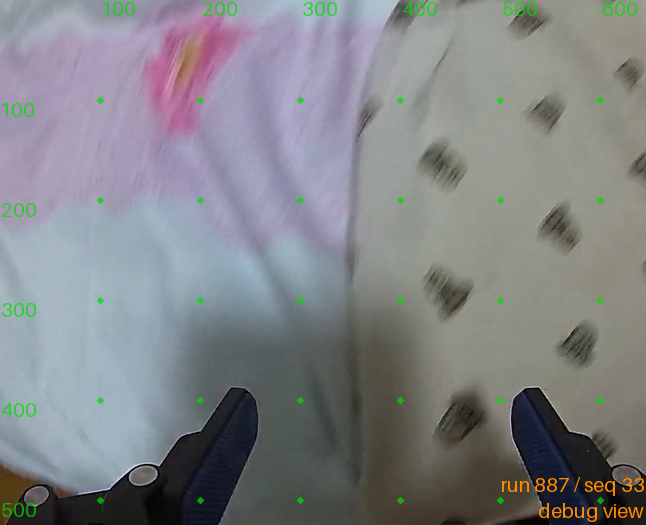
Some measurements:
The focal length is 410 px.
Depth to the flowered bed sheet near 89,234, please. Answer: 16.9 cm
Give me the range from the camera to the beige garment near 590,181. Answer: 15.5 cm
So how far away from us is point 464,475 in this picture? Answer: 13.5 cm
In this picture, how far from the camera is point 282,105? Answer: 16.4 cm
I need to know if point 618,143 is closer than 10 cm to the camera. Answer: No
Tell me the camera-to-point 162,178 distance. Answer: 16.8 cm
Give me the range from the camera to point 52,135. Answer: 17.8 cm
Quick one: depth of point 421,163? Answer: 15.9 cm
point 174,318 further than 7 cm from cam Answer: Yes
